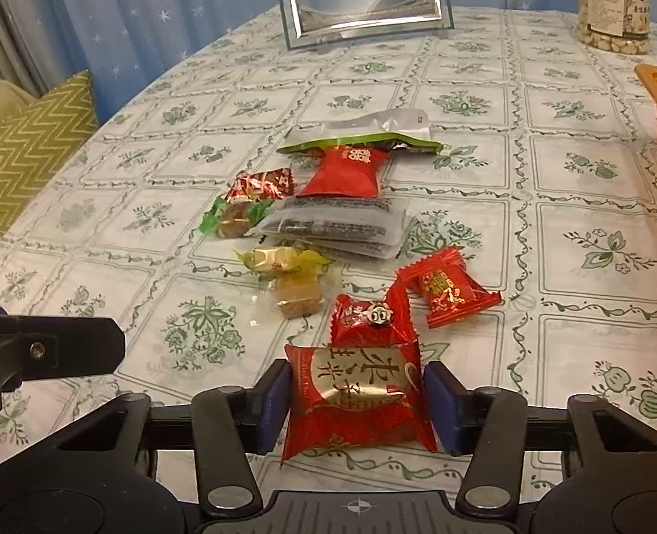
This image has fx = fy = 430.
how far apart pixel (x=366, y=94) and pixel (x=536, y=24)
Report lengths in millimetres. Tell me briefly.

Straight-line distance, pixel (x=366, y=94) to pixel (x=536, y=24): 359 mm.

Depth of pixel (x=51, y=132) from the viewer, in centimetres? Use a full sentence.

The depth of pixel (x=51, y=132) is 82.7 cm.

